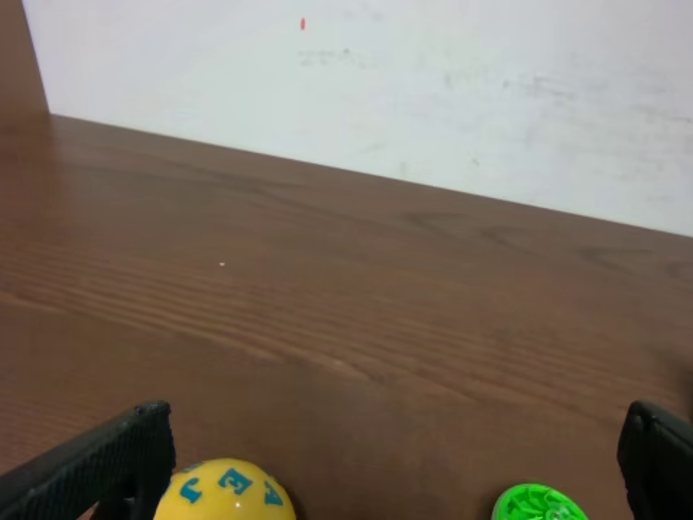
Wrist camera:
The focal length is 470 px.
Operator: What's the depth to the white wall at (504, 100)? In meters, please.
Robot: 0.521
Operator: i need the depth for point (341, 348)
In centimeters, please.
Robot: 34.3
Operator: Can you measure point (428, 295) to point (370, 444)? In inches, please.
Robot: 6.3
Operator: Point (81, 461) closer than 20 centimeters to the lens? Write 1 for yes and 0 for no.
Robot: 1
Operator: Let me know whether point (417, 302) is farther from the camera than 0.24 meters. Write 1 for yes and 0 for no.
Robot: 1
